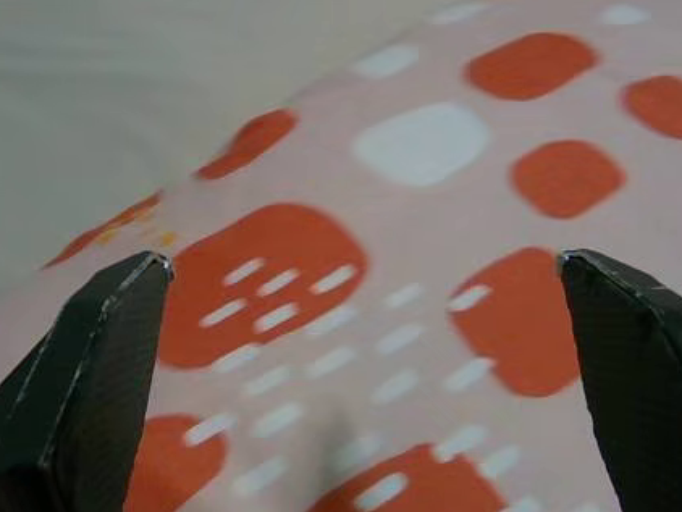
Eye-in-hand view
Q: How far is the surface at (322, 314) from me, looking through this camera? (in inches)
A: 9.6 inches
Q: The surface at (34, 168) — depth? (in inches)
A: 20.9 inches
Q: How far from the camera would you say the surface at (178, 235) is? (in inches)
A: 11.3 inches
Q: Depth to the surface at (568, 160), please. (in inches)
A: 11.0 inches
